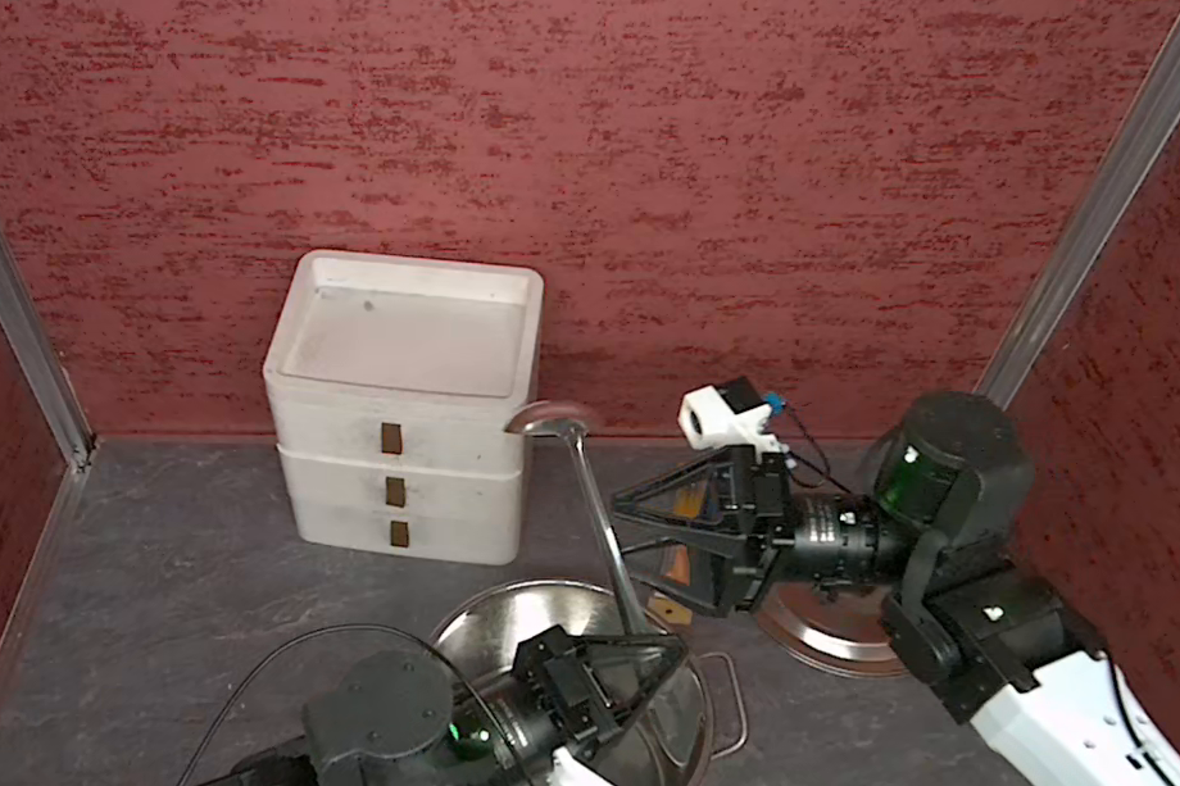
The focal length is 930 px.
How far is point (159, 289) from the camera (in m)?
1.090
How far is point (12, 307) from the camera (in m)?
1.073
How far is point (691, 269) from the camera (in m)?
1.065
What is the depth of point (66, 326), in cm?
113.2
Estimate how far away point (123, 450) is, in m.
1.232
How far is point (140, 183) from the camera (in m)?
0.985
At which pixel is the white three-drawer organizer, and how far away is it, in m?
(396, 389), 0.943 m
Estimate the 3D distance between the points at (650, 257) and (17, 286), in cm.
72.2
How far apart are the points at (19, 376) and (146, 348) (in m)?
0.155
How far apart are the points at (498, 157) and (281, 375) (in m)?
0.316
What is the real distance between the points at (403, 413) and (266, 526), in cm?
30.8
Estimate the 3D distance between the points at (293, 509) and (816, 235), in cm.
66.9
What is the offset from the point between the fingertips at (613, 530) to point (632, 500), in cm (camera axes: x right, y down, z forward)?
0.7, -1.8, -3.2
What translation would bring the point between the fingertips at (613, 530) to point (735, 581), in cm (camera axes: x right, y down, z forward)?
7.1, 3.1, -1.8
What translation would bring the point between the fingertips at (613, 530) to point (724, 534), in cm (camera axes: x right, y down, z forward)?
5.3, 0.2, -6.0
